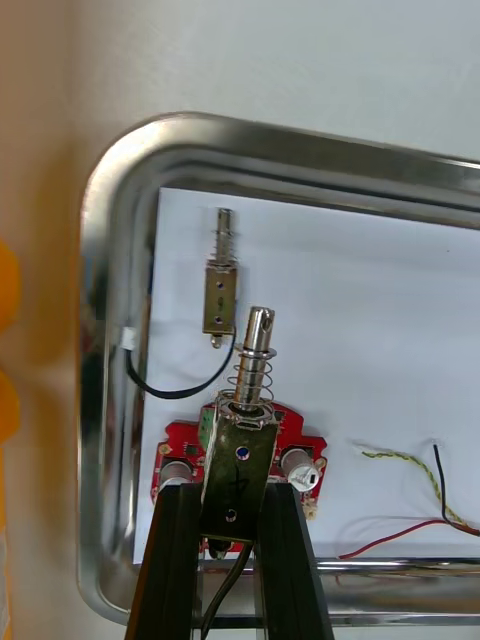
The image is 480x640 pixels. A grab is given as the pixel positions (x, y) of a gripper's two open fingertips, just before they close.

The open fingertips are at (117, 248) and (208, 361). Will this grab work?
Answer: No

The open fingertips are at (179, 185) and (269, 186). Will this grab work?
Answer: No

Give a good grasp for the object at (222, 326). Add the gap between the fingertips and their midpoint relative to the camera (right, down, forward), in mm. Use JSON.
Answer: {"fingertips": [[178, 267], [261, 270]], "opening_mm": 37, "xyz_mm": [-4, -18, 172]}

